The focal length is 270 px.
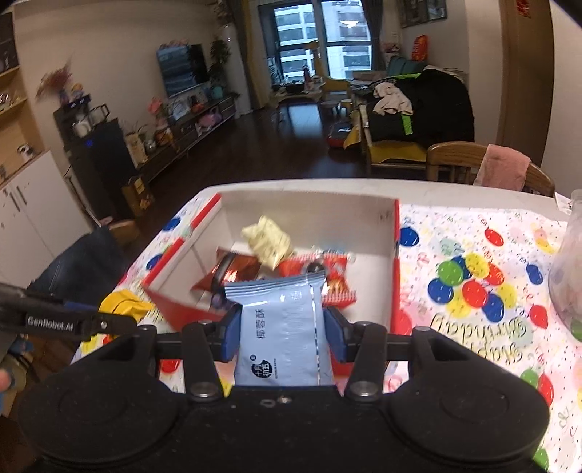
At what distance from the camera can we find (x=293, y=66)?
404.1 cm

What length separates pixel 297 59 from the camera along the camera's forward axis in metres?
3.95

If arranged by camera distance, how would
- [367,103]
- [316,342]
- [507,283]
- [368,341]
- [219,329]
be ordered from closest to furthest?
1. [368,341]
2. [219,329]
3. [316,342]
4. [507,283]
5. [367,103]

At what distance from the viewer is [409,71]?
2364 mm

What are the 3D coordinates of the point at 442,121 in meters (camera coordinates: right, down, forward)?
(1.071, -0.864, 1.481)

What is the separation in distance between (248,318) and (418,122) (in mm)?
1909

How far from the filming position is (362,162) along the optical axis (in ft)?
7.32

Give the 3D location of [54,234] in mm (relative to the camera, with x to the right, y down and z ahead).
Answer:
(-1666, -98, 1415)

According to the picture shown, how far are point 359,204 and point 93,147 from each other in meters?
2.24

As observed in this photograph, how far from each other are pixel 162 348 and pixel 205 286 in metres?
0.29

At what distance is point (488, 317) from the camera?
285 mm

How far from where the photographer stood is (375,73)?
3.45m

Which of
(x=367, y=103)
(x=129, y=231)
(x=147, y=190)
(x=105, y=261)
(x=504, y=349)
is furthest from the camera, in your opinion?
(x=147, y=190)

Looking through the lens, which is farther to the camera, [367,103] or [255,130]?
[255,130]

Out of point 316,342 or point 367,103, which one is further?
point 367,103

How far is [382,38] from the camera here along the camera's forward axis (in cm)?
321.7

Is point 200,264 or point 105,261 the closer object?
point 200,264

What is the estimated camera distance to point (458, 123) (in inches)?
57.42

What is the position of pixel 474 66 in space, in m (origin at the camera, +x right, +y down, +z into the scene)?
(1.346, -1.296, 1.246)

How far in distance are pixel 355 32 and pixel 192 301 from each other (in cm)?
501.5

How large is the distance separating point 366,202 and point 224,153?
2906 millimetres

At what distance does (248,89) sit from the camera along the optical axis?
4176 mm

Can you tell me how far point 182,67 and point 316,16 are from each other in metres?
2.46
